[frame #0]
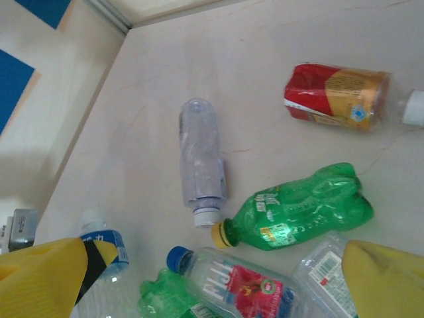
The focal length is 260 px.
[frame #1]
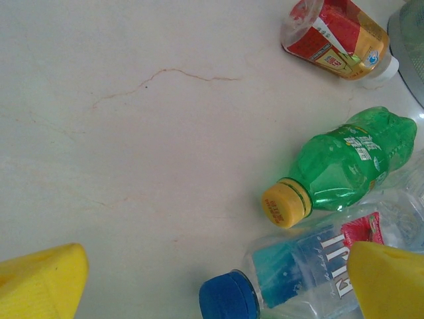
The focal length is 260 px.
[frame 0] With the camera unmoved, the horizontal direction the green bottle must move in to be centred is left.
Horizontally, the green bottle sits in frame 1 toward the right.
